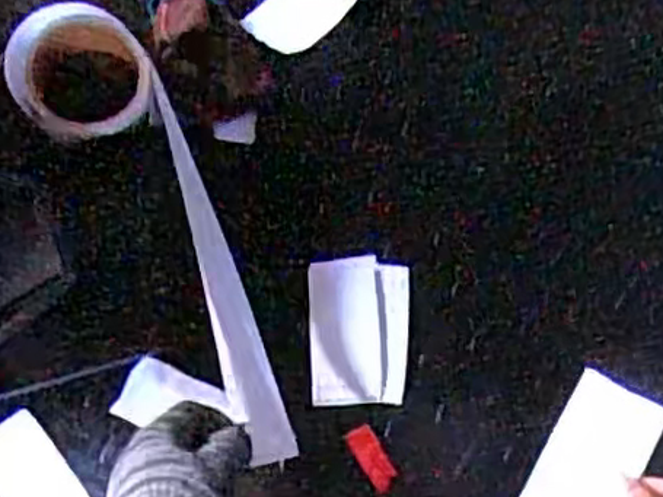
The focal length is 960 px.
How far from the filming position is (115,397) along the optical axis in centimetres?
69.8

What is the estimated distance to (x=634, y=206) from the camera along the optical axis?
3.074 ft

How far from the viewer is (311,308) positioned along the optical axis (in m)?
0.726

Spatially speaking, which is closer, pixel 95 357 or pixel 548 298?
pixel 95 357

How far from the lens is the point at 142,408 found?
69.0cm

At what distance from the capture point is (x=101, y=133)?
705mm

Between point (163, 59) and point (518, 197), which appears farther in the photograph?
point (518, 197)

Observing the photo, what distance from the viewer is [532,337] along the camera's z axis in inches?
36.93

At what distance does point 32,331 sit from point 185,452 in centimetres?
20.6

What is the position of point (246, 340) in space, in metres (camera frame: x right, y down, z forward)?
(-0.059, 0.064, 0.668)

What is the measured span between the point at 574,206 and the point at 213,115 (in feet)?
1.240

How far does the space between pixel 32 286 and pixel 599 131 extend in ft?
1.757

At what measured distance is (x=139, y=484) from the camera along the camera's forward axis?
55.4cm

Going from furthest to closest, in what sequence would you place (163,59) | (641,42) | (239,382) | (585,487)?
(641,42) > (163,59) > (239,382) > (585,487)

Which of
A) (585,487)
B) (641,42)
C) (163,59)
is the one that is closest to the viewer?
(585,487)

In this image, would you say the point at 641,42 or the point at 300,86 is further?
the point at 641,42

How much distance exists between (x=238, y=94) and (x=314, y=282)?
0.525 ft

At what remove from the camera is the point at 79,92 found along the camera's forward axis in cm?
69.4

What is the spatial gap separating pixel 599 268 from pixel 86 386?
0.512 metres

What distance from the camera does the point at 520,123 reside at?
2.921 ft

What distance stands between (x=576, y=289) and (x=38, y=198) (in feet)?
1.723

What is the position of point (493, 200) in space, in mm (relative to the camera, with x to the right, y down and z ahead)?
(154, -46, 913)

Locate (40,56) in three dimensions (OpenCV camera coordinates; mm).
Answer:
(-206, -136, 680)
